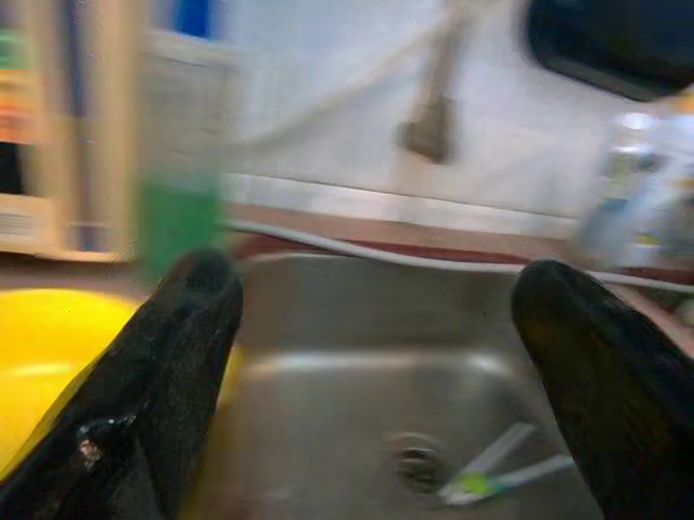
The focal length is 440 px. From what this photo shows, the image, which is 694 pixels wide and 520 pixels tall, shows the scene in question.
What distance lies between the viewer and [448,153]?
44.8 centimetres

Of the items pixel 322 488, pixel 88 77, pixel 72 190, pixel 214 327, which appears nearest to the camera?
pixel 214 327

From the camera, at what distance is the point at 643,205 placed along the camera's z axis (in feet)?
1.829

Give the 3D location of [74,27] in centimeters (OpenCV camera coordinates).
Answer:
(-14.4, -12.1, 22.9)

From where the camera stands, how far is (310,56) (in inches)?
17.10

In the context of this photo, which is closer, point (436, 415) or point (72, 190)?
point (72, 190)

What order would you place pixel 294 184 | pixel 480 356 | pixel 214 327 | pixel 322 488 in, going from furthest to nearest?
pixel 480 356 > pixel 294 184 > pixel 322 488 > pixel 214 327

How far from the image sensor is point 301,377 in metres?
0.483

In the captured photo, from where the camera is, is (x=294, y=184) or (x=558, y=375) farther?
(x=294, y=184)

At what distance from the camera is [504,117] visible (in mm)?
523

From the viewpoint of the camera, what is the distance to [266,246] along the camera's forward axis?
430mm

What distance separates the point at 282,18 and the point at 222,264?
15.62 inches

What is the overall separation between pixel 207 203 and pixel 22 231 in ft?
0.373

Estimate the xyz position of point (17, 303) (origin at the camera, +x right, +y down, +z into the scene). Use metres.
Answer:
(-0.153, 0.021, 0.202)

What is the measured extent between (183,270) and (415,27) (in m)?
0.443

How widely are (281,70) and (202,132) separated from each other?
0.200 m

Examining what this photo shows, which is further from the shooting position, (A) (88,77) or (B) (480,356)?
(B) (480,356)

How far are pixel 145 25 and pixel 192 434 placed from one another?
25.7 cm

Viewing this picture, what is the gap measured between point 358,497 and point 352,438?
62 mm

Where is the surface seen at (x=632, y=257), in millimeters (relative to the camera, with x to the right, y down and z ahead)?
(382, -2, 584)

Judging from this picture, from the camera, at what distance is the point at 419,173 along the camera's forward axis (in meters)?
0.531

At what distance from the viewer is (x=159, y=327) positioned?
0.068m

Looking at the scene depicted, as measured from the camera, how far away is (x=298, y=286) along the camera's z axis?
45.1 cm
